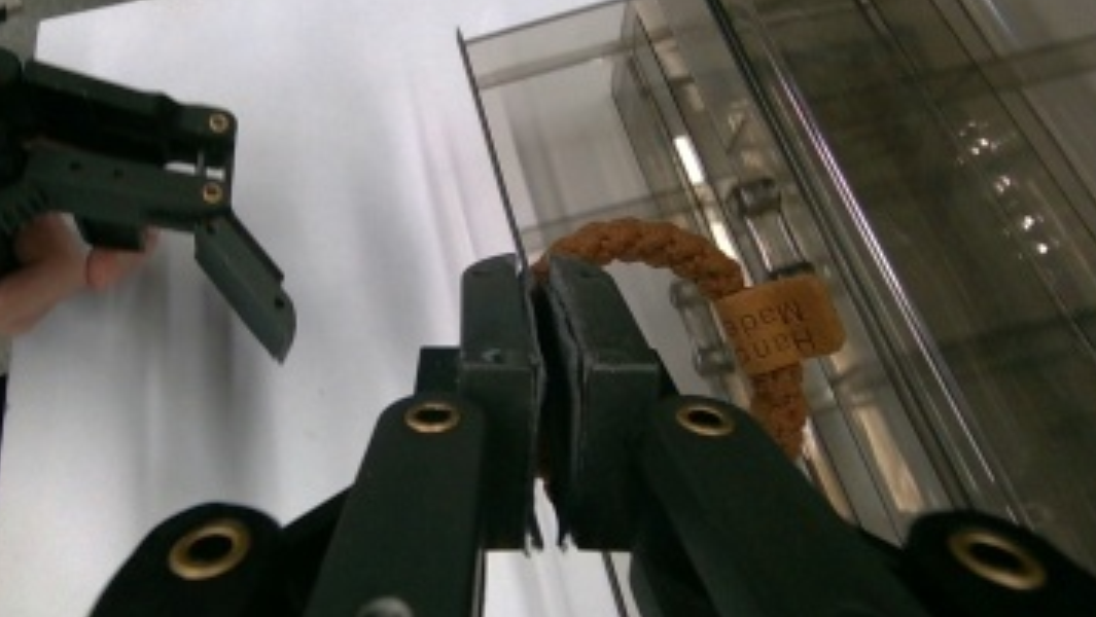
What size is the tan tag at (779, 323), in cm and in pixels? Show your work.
Actual size ≈ 1.4 cm
Endpoints: (728, 339), (832, 307)
Size in pixels = √((832 − 728)² + (339 − 307)²) = 109 px
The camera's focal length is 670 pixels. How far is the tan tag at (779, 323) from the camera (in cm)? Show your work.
Distance = focal length × actual size / size in pixels = 670 × 1.4 / 109 = 8.6 cm
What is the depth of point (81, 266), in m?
0.234
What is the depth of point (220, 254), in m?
0.183
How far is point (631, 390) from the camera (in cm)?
7.1
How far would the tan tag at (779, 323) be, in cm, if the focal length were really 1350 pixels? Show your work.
Distance = focal length × actual size / size in pixels = 1350 × 1.4 / 109 = 17.3 cm
